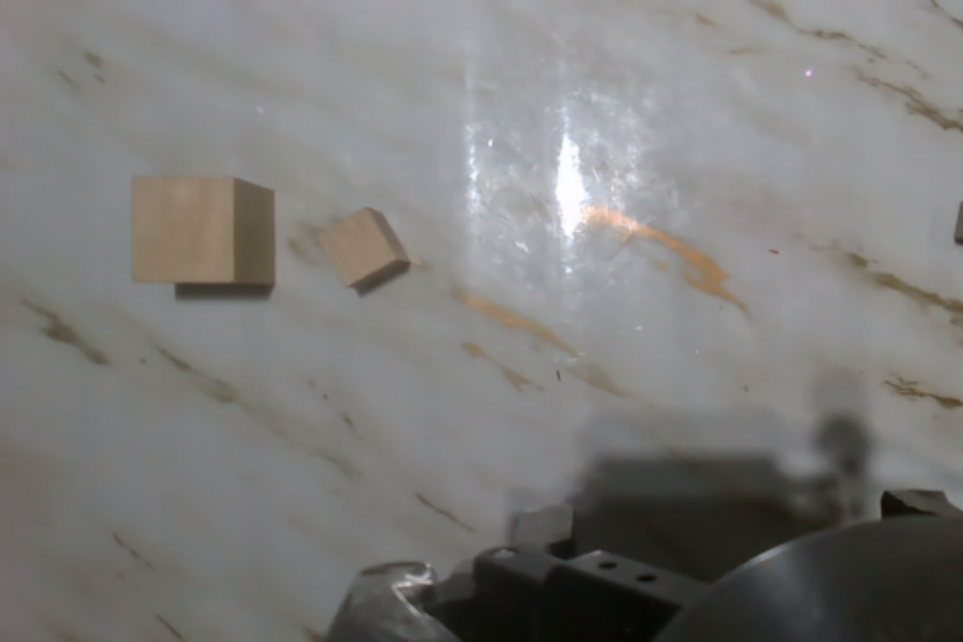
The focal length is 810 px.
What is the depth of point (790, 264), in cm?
42.6
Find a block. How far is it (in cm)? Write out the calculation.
Position in the image: (200, 216)
Edges: (203, 177), (203, 282)
Apparent size = 282 - 177 = 105 px
Actual size ~ 4.9 cm
Distance from the camera = focal length * actual size / apparent size = 810 * 4.9 / 105 = 37.8 cm
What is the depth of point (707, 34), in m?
0.423
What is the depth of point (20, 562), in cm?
42.7
